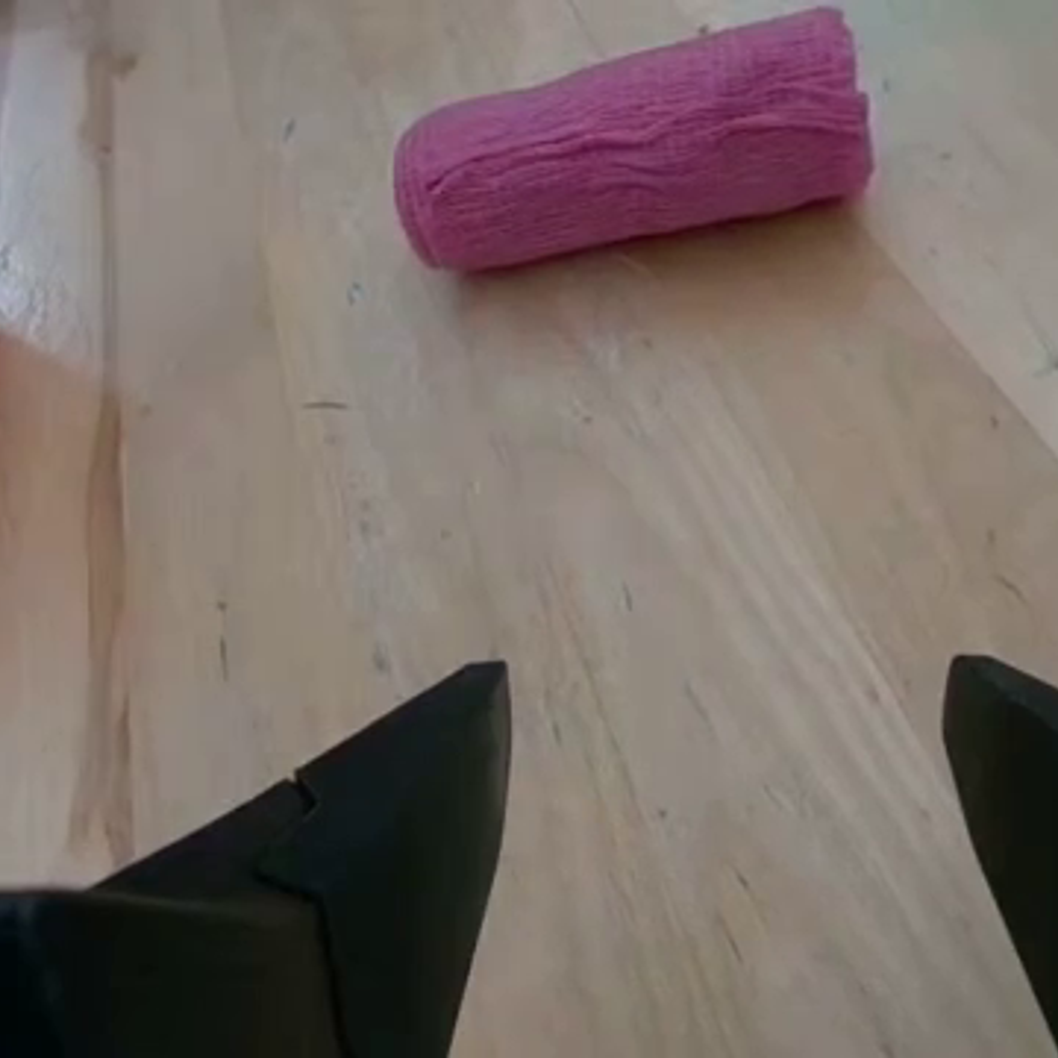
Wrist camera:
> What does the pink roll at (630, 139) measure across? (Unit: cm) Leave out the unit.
3.7
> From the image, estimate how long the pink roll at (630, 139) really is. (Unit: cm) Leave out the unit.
10.6
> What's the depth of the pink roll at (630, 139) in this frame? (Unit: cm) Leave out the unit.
20.6
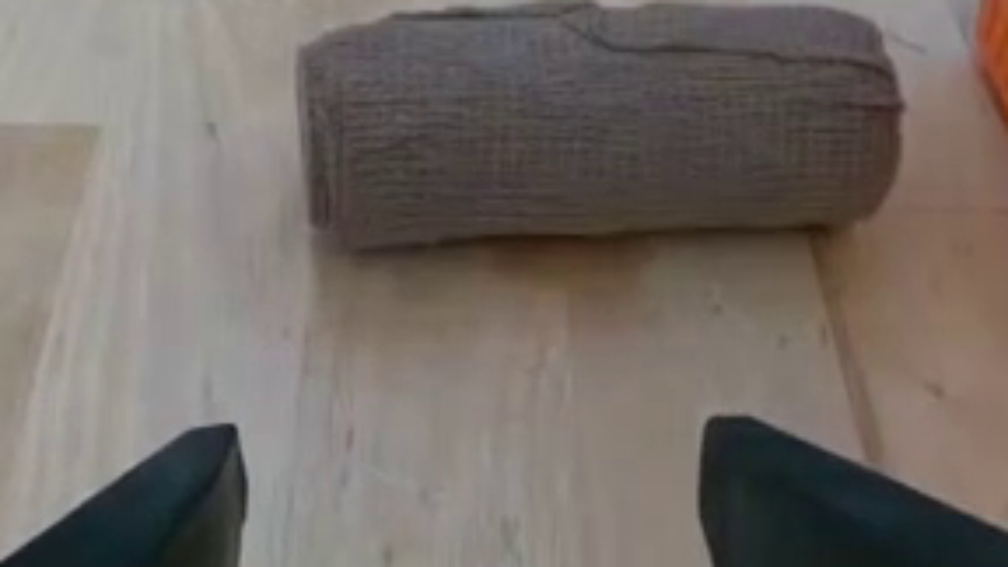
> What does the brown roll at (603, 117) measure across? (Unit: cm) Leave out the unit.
4.1
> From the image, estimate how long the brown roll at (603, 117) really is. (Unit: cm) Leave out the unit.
10.6
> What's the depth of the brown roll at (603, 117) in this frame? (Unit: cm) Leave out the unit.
19.4
